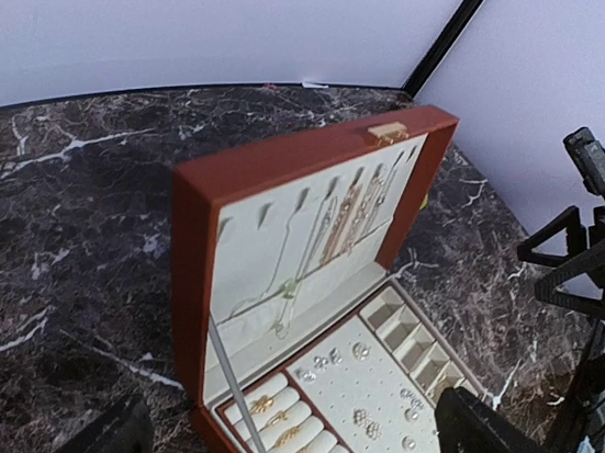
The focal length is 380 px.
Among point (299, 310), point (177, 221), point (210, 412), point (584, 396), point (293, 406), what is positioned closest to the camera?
point (177, 221)

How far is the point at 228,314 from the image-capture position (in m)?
0.215

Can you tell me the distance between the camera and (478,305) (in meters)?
0.501

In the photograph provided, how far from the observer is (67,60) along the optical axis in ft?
1.264

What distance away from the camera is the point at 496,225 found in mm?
663

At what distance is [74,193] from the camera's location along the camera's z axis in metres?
0.338

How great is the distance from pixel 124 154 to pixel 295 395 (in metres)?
0.319

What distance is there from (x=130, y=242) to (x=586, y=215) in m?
0.858

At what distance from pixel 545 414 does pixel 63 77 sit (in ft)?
2.692

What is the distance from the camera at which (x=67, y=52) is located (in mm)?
375

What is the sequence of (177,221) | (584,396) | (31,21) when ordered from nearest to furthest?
(177,221) < (31,21) < (584,396)

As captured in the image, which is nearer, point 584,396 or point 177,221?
point 177,221

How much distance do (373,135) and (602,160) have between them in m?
0.212

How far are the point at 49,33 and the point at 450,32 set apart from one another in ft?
2.735

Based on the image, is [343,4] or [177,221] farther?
[343,4]

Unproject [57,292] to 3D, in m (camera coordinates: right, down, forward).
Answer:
(-0.212, 0.059, 0.277)

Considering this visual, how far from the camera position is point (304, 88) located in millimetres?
655

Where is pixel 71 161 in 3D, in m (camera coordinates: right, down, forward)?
(-0.253, -0.070, 0.357)

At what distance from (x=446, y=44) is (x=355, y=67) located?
272 mm

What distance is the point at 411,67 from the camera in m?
0.868

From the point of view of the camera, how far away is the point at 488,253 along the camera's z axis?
1.942ft

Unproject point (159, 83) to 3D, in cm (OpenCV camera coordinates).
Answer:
(-21.4, -21.5, 51.2)

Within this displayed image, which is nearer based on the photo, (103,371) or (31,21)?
(103,371)
